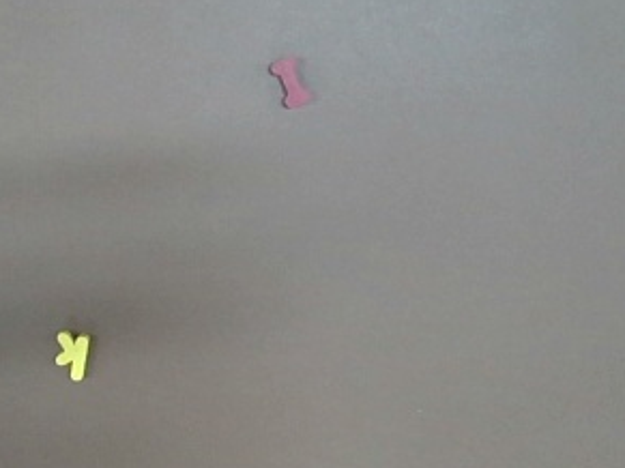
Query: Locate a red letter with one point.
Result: <291, 82>
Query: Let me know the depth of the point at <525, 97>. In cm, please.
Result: 57 centimetres
